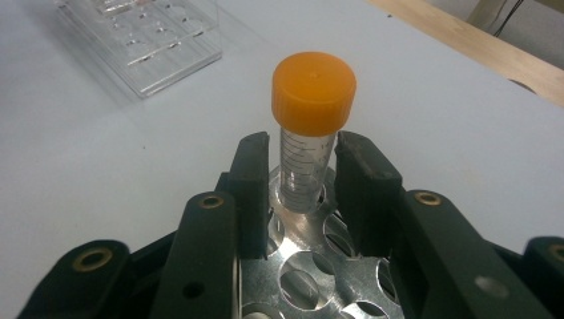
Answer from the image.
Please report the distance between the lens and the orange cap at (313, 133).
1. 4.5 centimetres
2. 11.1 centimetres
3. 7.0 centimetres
3
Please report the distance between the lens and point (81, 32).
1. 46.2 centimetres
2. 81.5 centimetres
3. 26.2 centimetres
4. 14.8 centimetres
3
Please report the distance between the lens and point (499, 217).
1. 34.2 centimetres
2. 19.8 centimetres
2
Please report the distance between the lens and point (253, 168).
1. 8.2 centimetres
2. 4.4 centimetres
1
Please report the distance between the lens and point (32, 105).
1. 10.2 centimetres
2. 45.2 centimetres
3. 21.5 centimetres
3
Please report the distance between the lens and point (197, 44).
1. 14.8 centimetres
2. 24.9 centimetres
2
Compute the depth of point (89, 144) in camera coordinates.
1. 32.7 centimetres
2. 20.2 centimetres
2
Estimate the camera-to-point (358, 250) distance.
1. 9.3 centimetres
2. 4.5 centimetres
1
